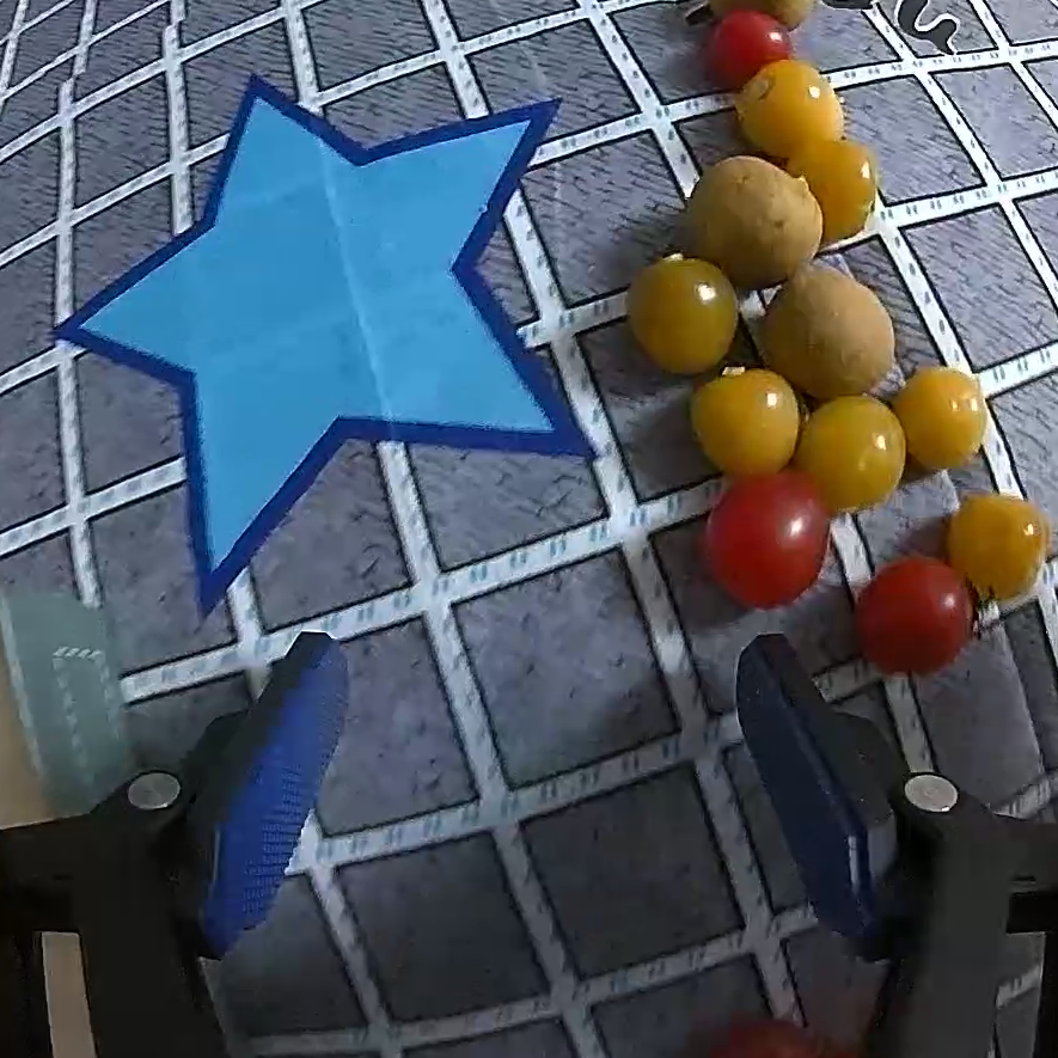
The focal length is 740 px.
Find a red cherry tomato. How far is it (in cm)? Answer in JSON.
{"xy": [766, 534], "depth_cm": 11.9}
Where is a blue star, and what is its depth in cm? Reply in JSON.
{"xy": [322, 307], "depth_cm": 15.6}
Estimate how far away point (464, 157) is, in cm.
16.4
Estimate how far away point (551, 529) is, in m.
0.140
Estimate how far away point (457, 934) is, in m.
0.120
